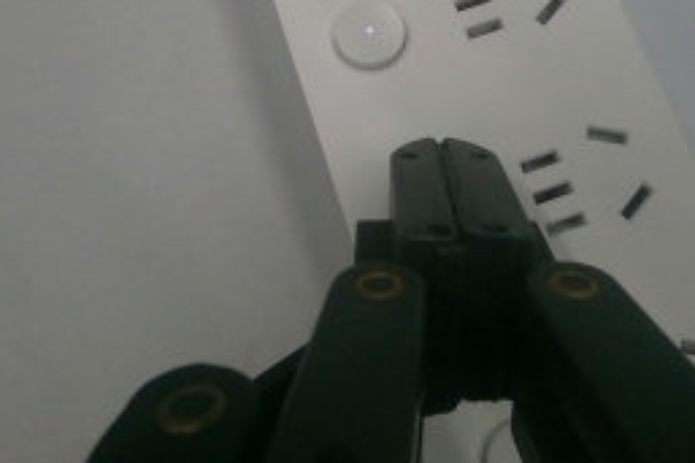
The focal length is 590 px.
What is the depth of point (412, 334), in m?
0.062
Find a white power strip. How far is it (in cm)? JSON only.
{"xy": [450, 60], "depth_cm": 11.8}
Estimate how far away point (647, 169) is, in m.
0.112
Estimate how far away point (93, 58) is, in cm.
15.5
